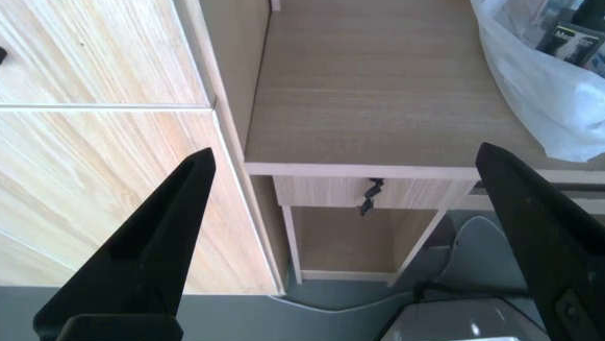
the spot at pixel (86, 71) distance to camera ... 0.300 m
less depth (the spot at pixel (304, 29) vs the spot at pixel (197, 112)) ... the spot at pixel (197, 112)
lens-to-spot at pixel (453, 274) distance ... 1.023 m
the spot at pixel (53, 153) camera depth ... 0.407 m
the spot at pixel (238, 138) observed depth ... 0.405 m
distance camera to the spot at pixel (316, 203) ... 0.540 m
